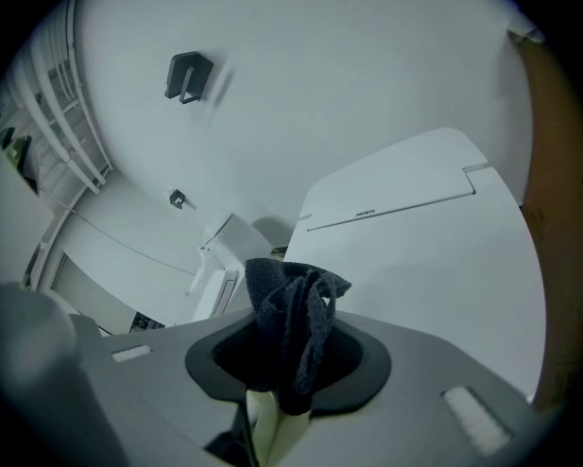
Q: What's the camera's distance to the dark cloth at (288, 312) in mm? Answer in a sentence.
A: Seen from the camera, the dark cloth at (288, 312) lies at a depth of 78 millimetres.
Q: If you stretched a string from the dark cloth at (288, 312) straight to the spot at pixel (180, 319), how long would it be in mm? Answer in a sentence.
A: Measured point to point, the dark cloth at (288, 312) and the spot at pixel (180, 319) are 2553 millimetres apart.
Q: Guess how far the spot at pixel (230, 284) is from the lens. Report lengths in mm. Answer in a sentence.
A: The depth at the spot at pixel (230, 284) is 645 millimetres.
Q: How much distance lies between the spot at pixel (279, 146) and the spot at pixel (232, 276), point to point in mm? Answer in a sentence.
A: The spot at pixel (279, 146) and the spot at pixel (232, 276) are 633 millimetres apart.
